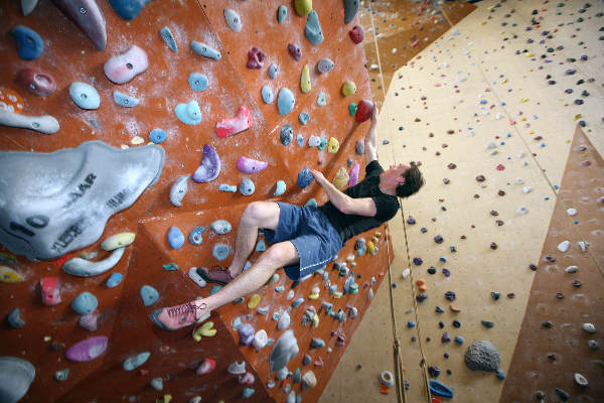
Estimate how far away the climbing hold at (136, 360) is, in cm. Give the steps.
Edge pixels: (122, 367), (150, 352)
Real size ~ 15.9 cm
Size in pixels = sqrt((150 - 122)**2 + (367 - 352)**2) = 32 px
Focal length ~ 260 px
Depth = focal length * real size / size in pixels = 260 * 15.9 / 32 = 129.2 cm
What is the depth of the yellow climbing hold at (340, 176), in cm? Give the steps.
Edge pixels: (346, 168), (336, 188)
Real size ~ 17.0 cm
Size in pixels = sqrt((346 - 336)**2 + (188 - 168)**2) = 22 px
Depth = focal length * real size / size in pixels = 260 * 17.0 / 22 = 200.9 cm
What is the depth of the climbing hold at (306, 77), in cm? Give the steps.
Edge pixels: (304, 65), (307, 92)
Real size ~ 16.9 cm
Size in pixels = sqrt((307 - 304)**2 + (92 - 65)**2) = 27 px
Depth = focal length * real size / size in pixels = 260 * 16.9 / 27 = 162.7 cm
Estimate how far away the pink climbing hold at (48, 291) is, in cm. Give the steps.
Edge pixels: (50, 277), (50, 306)
Real size ~ 11.3 cm
Size in pixels = 306 - 277 = 29 px
Depth = focal length * real size / size in pixels = 260 * 11.3 / 29 = 101.3 cm
